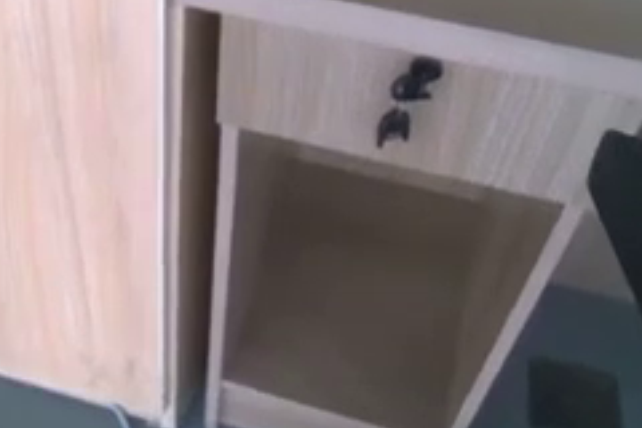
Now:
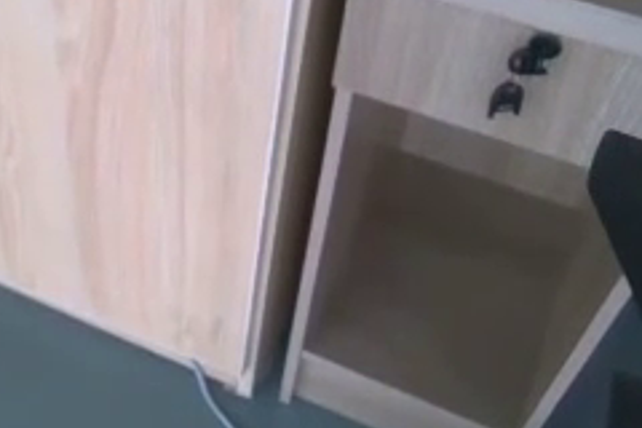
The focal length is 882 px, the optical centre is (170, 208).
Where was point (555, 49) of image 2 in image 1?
[435, 73]
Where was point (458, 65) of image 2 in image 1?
[342, 95]
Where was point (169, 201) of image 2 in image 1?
[65, 251]
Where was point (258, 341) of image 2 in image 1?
[174, 376]
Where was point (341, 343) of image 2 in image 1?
[258, 370]
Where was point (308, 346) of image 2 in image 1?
[227, 376]
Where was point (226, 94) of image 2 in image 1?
[108, 141]
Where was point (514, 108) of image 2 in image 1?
[403, 134]
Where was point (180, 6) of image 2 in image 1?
[48, 56]
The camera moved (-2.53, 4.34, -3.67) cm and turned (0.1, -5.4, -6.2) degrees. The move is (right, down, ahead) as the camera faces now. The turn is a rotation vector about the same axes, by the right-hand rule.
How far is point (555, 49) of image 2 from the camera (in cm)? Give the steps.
Same point in image 1: (435, 73)
Lens distortion: small
Corrected for the turn = (435, 73) rotated by (-0.1, 5.4, 6.2) degrees = (542, 105)
Parallax in y = 105 - 49 = 56 px
Pixels from centre = 105 - 208 = -103 px
Depth = (focal length · move down - pixels from centre · move ahead) / parallax = (882 · 4.34 - (-103) · (-3.67)) / 56 = (3827.88 - 378.01) / 56 = 3449.87 / 56 = 61.6 cm
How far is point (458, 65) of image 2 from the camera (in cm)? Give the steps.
Same point in image 1: (342, 95)
Lens distortion: small
Corrected for the turn = (342, 95) rotated by (-0.1, 5.4, 6.2) degrees = (441, 118)
Parallax in y = 118 - 65 = 53 px
Pixels from centre = 118 - 208 = -90 px
Depth = (focal length · move down - pixels from centre · move ahead) / parallax = (882 · 4.34 - (-90) · (-3.67)) / 53 = (3827.88 - 330.3) / 53 = 3497.58 / 53 = 66.0 cm
